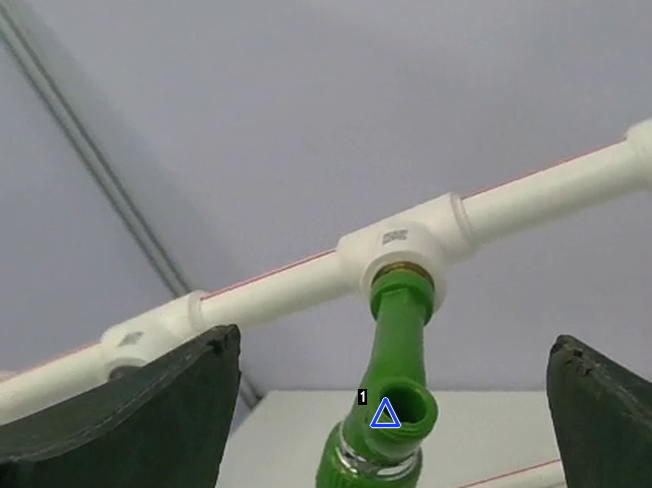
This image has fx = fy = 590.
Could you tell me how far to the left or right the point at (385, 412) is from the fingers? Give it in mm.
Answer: Left: 2 millimeters.
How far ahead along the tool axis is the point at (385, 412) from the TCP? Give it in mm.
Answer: 7 millimeters.
